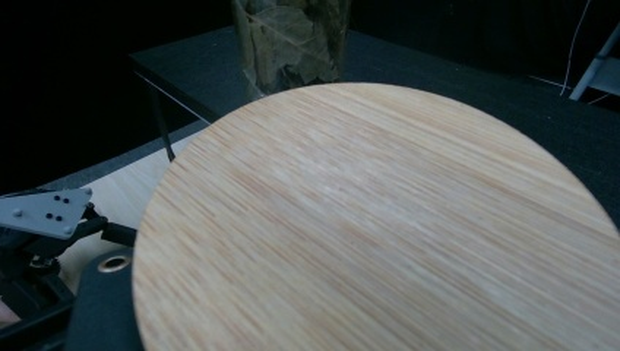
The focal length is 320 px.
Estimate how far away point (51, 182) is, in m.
1.046
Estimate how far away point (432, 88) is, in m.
0.245
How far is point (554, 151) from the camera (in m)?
0.189
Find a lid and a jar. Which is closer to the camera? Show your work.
Lid: at (380, 220), depth ~ 6.2 cm
Jar: at (293, 38), depth ~ 16.3 cm
Compare the depths: 6.2 < 16.3
Closer: lid
